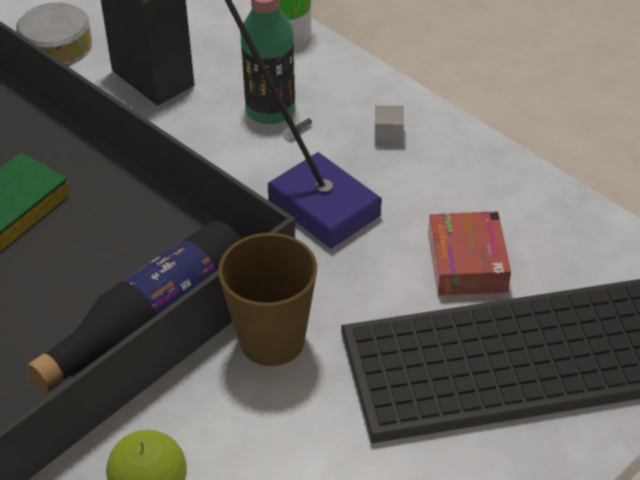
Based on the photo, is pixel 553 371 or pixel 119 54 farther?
pixel 119 54

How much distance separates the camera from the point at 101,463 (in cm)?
111.7

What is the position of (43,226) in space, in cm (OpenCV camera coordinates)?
(-28.2, -1.4, 131.5)

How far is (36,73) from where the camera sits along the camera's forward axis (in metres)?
1.436

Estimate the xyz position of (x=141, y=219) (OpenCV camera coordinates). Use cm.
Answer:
(-18.3, -2.1, 132.1)

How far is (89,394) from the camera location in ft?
3.642

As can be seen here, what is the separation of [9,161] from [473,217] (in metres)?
0.485

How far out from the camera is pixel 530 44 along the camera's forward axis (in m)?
2.520

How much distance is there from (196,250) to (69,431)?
205mm

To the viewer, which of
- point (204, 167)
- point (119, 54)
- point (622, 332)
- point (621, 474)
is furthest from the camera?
point (119, 54)

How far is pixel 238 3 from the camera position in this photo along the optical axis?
1.585 metres

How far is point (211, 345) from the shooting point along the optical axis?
1.208m

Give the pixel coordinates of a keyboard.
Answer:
[496,360]

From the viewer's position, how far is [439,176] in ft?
4.479

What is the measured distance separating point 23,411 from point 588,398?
503mm

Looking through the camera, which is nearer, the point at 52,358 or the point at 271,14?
the point at 52,358

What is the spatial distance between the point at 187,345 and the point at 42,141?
34.9 cm

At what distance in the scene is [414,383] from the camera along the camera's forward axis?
1.156 meters
